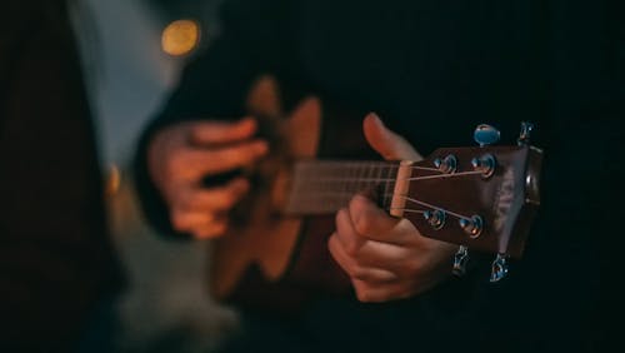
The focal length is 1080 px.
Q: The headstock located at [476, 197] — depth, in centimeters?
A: 63.6cm
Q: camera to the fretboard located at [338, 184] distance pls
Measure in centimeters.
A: 79.9cm
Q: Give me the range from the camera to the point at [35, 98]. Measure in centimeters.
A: 111.9cm
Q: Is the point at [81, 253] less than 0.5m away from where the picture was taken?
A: no
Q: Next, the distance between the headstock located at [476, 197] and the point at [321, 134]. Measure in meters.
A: 0.278m
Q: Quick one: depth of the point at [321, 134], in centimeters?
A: 89.6cm
